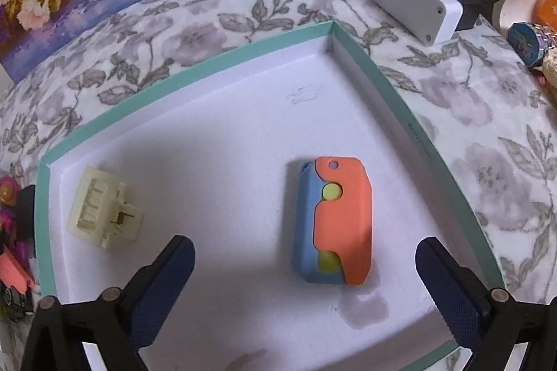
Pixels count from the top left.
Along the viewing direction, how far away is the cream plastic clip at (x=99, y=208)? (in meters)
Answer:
Its depth is about 0.14 m.
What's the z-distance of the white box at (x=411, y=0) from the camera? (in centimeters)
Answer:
Around 20 cm.
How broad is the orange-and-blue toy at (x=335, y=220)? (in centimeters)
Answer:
About 4 cm.
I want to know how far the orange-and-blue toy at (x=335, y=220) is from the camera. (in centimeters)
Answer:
13 cm from the camera.
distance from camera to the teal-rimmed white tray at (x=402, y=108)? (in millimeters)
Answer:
It's roughly 158 mm from the lens.
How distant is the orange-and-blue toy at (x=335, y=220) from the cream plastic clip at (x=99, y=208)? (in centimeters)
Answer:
Straight line: 15 cm.
